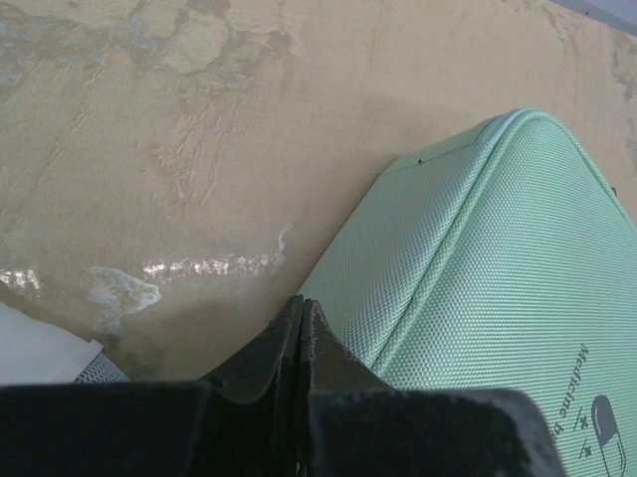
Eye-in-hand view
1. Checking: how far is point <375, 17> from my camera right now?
271 millimeters.
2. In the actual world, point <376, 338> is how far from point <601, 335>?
127 millimeters.
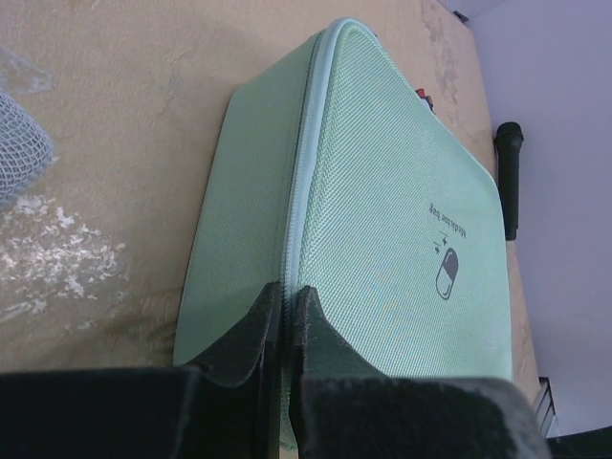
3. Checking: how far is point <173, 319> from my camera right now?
200 millimeters.
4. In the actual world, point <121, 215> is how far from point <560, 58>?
779 millimeters.
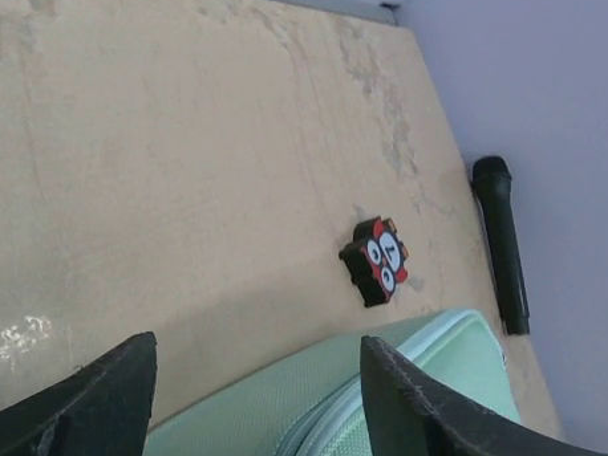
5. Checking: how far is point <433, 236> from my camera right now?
532 millimeters.
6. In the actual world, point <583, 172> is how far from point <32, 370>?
667 millimeters.
